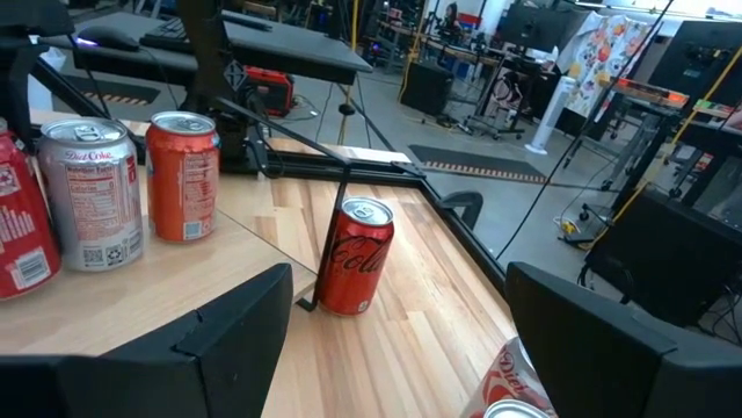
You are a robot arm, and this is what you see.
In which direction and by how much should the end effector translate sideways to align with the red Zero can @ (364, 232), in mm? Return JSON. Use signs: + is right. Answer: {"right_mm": -15}
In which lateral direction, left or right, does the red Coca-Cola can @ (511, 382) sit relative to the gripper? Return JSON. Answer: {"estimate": "right"}
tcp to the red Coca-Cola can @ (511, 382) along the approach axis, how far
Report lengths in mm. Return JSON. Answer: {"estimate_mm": 106}
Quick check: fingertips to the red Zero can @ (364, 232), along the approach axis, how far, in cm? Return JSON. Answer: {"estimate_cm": 23.7}
